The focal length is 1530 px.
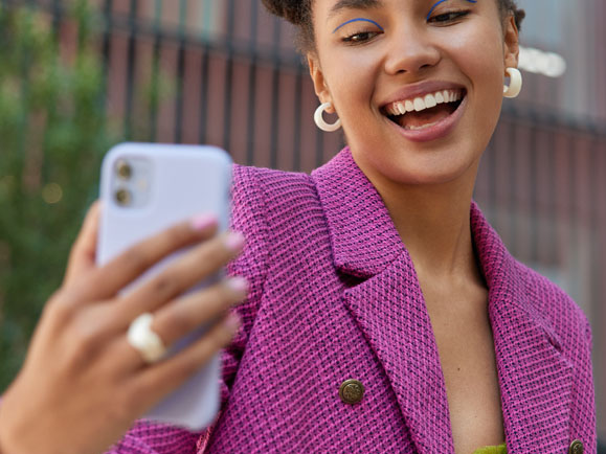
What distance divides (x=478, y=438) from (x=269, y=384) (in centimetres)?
44

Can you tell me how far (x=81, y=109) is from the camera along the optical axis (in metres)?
11.4

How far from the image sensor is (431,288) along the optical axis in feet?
8.05

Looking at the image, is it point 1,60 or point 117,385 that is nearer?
point 117,385

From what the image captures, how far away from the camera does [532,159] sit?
19114 millimetres

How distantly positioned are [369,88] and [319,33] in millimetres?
144

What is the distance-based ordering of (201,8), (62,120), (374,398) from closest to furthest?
(374,398) < (62,120) < (201,8)

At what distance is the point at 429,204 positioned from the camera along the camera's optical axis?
246 centimetres

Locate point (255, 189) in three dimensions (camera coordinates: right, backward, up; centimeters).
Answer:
(-7, -217, 5)

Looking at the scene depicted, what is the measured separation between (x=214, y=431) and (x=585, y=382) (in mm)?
820

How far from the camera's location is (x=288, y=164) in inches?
686

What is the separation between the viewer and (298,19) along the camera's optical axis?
102 inches

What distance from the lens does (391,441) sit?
2088 mm

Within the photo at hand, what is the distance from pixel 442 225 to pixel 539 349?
10.0 inches

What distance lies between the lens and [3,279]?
1096 cm

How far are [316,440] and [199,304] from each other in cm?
69

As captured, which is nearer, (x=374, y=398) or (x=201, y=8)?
(x=374, y=398)

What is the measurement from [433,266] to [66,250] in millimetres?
8708

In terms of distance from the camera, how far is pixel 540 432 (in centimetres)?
232

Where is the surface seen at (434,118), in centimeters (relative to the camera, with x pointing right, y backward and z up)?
(21, -239, 17)

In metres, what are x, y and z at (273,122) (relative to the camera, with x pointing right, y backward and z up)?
(-0.34, -17.61, 1.20)

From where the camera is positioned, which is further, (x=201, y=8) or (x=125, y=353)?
(x=201, y=8)

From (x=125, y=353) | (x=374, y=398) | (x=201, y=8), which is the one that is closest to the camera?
(x=125, y=353)
